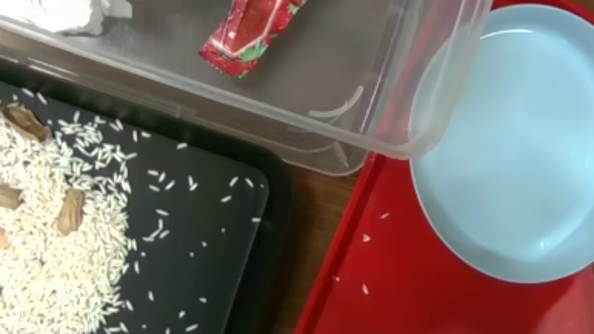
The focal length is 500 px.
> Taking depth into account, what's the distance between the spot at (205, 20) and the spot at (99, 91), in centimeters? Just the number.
7.2
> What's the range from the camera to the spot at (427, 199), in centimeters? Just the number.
31.1
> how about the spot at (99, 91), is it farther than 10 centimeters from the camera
Yes
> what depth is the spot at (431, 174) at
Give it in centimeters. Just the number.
32.0
